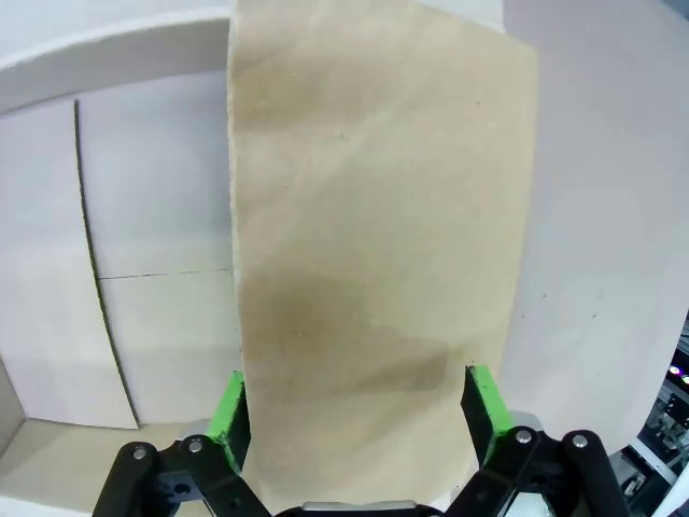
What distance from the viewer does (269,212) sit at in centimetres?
11.7

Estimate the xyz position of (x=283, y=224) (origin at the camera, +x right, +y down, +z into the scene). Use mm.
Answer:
(-17, -14, 120)

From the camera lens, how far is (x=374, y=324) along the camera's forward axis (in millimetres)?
145

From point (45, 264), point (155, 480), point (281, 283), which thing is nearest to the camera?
point (155, 480)

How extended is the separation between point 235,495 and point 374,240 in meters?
0.093

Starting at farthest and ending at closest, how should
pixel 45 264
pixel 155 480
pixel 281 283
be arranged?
1. pixel 45 264
2. pixel 281 283
3. pixel 155 480

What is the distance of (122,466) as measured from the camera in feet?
0.283

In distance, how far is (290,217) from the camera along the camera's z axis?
12.0cm

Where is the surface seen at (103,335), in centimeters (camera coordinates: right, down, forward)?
(-16.1, 4.4, 23.4)

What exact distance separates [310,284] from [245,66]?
7.2 cm

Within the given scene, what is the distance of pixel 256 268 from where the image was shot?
0.121 meters

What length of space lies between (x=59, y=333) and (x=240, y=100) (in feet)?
0.759

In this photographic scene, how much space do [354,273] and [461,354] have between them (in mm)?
70

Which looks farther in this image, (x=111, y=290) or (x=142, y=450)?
(x=111, y=290)

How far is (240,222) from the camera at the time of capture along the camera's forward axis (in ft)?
0.381

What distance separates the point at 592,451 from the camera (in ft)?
0.268

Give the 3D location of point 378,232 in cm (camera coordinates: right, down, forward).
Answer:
(1.4, -1.4, 13.7)

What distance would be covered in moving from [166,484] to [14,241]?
22.4cm

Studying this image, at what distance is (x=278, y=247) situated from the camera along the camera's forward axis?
0.121 metres

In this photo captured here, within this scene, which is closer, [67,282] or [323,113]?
[323,113]

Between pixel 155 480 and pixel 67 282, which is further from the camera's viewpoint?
pixel 67 282

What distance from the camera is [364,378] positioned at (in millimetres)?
147

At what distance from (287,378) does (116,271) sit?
0.519ft
